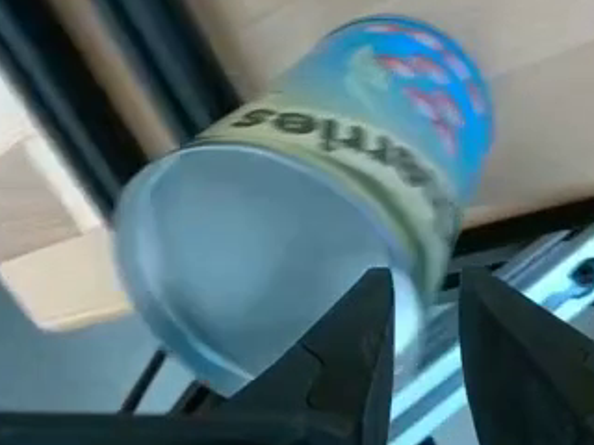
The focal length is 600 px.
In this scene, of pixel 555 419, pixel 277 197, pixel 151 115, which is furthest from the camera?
pixel 151 115

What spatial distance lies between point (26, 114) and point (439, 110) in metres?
0.19

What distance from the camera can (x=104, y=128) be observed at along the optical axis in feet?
0.81

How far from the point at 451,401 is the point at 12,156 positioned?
0.720 feet

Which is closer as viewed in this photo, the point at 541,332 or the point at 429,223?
the point at 541,332

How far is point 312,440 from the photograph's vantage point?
0.119 feet

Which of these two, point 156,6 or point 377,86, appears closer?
point 377,86

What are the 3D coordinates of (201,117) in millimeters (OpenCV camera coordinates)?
(-34, -38, 220)

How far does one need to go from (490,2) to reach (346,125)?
0.07 meters

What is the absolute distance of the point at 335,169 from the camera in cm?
12.2

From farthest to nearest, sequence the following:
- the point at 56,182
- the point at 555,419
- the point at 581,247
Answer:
the point at 56,182
the point at 581,247
the point at 555,419

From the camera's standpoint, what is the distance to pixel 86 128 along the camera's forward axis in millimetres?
244

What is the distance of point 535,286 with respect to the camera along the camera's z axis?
0.19 meters

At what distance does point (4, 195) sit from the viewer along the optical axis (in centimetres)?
30.2

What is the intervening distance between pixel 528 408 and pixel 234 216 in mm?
84

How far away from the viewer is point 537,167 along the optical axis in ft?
0.62

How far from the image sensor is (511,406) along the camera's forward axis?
7.4cm

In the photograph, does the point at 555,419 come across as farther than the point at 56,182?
No

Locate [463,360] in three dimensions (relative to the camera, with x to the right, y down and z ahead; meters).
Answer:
(0.027, 0.022, 0.096)

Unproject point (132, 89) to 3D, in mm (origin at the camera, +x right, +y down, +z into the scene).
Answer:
(-63, -52, 239)

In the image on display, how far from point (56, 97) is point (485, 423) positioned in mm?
211

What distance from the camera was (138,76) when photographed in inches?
8.78

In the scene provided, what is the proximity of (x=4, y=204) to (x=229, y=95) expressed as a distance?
0.486 feet
